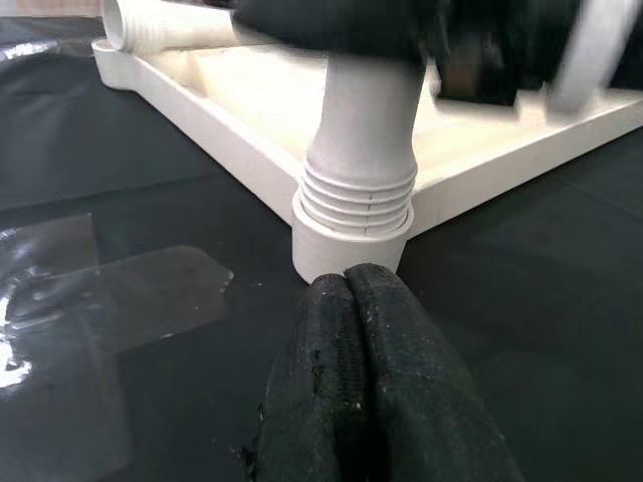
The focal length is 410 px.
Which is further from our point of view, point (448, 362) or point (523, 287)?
point (523, 287)

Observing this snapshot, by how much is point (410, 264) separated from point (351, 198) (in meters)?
0.071

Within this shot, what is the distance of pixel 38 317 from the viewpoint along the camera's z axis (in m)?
0.160

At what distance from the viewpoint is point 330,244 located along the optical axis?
16.1cm

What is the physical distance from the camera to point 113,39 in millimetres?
320

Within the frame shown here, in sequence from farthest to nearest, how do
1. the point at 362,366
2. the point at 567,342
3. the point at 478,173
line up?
the point at 478,173 > the point at 567,342 > the point at 362,366

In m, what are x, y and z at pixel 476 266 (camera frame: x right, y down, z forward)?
(0.079, 0.013, 0.210)

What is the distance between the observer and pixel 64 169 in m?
0.247

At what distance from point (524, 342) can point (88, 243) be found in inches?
8.09

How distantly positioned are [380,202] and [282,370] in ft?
0.303

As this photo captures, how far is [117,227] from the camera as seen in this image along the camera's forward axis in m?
0.209

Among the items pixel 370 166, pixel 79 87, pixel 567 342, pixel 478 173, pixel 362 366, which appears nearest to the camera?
pixel 362 366

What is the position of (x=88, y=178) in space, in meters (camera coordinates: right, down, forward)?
(-0.139, -0.037, 0.242)

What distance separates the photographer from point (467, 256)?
0.215 m

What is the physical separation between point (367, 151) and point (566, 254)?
0.156m

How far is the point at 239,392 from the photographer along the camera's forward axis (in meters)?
0.145

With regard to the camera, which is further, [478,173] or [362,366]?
[478,173]

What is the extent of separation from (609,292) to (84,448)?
236 mm

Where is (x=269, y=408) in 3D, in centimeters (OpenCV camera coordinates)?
(-0.8, 2.6, 6.3)

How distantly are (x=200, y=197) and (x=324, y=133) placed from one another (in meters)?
0.118

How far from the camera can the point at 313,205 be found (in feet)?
0.519

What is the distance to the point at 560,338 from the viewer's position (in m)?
0.179

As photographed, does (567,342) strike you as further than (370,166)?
Yes
